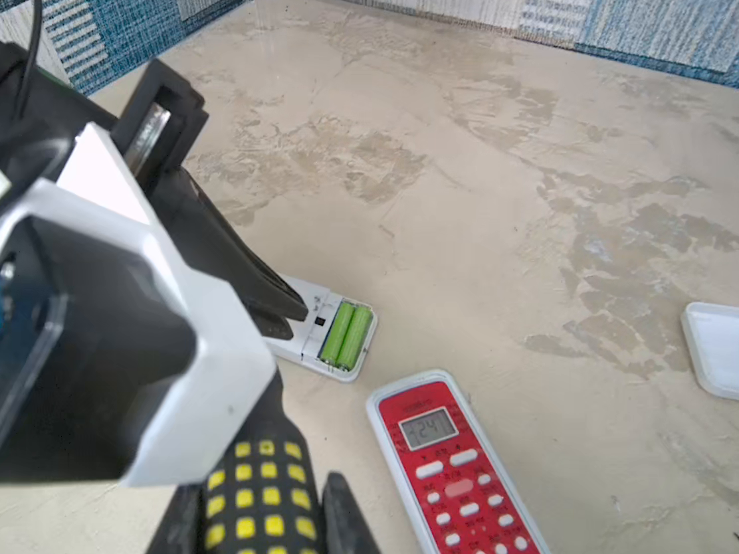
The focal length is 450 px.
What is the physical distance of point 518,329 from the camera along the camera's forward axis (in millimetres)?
326

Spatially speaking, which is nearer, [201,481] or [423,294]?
[201,481]

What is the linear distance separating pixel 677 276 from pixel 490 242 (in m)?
0.113

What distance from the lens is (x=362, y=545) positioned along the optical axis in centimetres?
6.9

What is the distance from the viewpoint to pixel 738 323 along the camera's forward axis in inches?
12.97

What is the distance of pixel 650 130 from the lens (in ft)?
1.474

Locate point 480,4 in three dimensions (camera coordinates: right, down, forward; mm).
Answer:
(129, -316, 591)

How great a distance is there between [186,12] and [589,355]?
0.705m

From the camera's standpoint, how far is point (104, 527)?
23.6 centimetres

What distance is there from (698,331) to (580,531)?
13.9 cm

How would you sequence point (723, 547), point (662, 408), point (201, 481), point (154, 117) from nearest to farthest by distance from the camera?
point (201, 481)
point (154, 117)
point (723, 547)
point (662, 408)

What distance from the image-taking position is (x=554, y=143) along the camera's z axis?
440 millimetres

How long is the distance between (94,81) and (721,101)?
723 mm

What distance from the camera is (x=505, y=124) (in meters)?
0.459

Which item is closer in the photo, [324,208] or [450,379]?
[450,379]

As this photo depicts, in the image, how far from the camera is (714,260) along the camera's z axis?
1.197ft

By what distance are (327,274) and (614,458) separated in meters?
0.194

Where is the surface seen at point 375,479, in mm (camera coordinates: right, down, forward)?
(0, 105, 264)

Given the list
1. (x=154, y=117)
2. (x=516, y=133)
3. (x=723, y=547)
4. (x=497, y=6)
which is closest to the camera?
(x=154, y=117)

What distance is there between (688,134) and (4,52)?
496 mm

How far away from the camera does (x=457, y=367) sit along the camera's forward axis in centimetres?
30.8

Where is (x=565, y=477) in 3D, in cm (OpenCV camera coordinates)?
(9.7, 9.8, 27.4)

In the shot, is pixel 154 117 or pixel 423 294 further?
pixel 423 294
